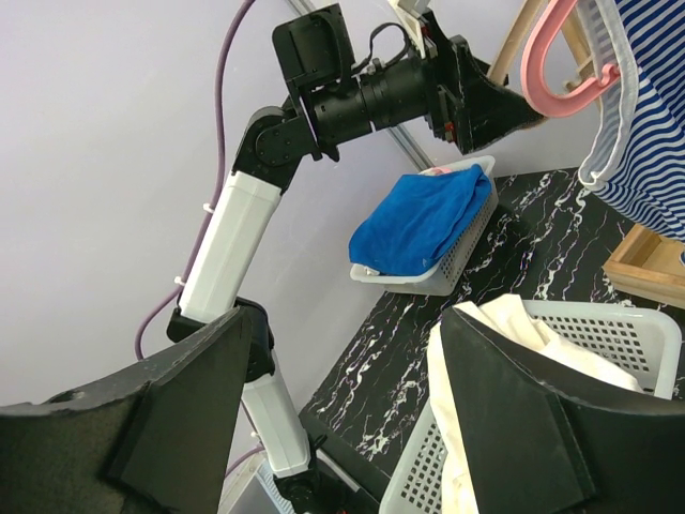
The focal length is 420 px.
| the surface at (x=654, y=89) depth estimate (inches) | 12.0 |
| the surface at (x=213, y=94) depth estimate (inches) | 33.6 |
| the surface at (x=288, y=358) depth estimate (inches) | 38.6 |
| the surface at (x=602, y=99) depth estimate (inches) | 13.0 |
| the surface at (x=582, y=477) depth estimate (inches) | 2.4 |
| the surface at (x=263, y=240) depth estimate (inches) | 36.6 |
